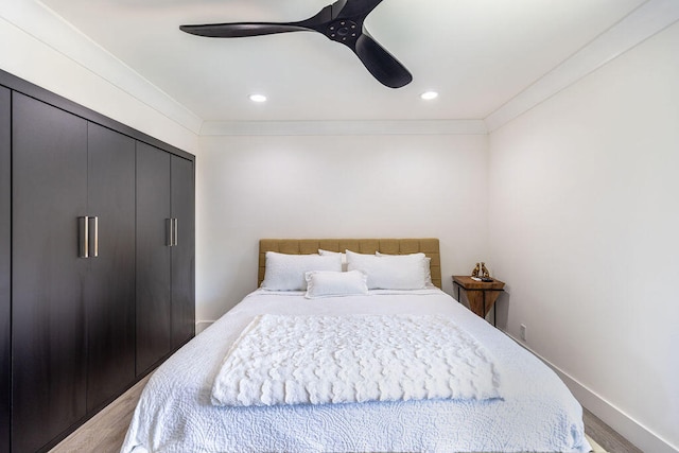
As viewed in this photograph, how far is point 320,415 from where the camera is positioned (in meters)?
1.23

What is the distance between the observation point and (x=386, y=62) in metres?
1.63

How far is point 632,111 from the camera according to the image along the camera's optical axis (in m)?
1.69

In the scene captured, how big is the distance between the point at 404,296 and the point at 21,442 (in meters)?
2.53

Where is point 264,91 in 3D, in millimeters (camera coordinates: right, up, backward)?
(-654, 1177, -2551)

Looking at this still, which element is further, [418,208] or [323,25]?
[418,208]

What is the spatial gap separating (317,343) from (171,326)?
2001mm

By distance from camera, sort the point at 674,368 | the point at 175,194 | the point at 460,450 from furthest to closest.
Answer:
the point at 175,194 > the point at 674,368 > the point at 460,450

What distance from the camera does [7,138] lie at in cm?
145

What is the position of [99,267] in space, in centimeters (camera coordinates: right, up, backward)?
(-164, -28, -200)

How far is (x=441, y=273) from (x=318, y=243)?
4.78 ft

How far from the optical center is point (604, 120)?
1.88 metres

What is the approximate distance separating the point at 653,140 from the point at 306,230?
9.21ft

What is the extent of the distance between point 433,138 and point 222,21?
2.43 meters

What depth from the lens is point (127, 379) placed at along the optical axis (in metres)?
2.26

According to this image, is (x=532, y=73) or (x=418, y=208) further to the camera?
(x=418, y=208)

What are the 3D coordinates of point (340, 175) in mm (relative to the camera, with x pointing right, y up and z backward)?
(6, 589, -3379)

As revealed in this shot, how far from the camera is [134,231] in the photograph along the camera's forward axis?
2.33 meters

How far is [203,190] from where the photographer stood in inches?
132

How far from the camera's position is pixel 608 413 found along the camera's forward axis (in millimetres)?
1830

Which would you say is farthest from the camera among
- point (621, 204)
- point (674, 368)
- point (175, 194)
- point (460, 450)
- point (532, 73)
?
point (175, 194)

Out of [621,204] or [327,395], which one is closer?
[327,395]

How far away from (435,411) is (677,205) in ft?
5.22
